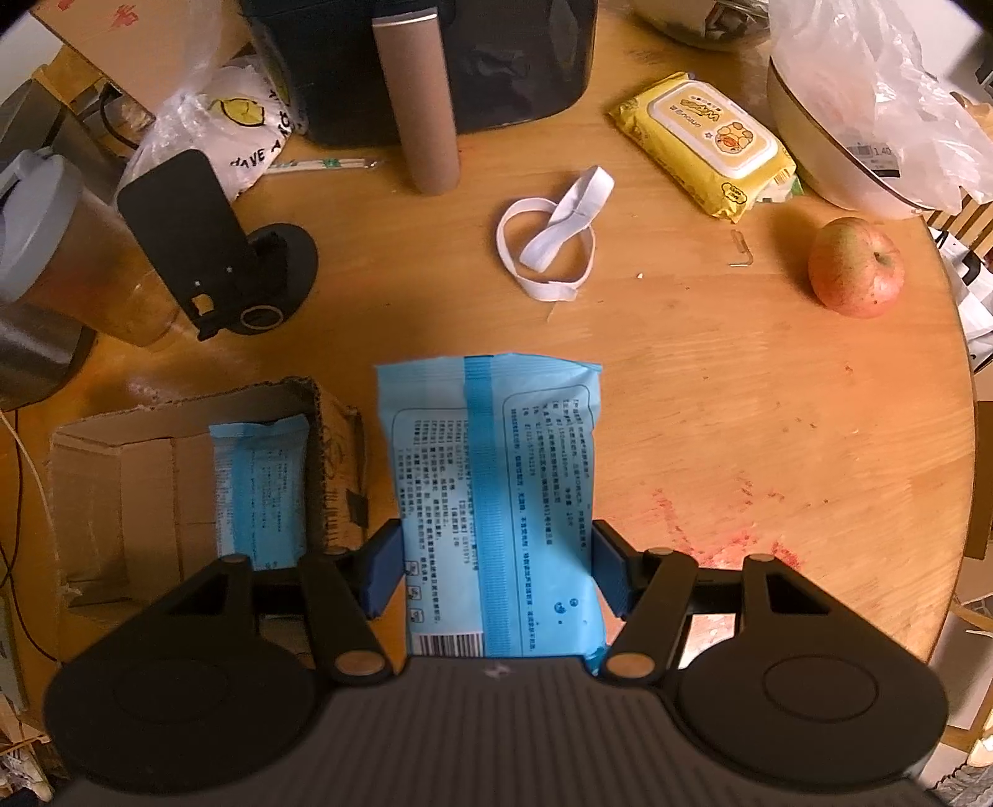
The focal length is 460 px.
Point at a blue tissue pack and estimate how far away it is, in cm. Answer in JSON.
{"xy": [491, 438], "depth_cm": 14.0}
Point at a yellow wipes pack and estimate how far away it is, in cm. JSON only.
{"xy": [715, 149], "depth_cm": 26.3}
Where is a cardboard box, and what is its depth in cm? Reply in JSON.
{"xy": [129, 477], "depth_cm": 27.7}
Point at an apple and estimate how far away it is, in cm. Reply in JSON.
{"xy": [853, 264], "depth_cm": 22.5}
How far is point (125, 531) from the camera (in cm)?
27.0
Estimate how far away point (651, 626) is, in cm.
6.5
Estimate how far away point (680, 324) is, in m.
0.285
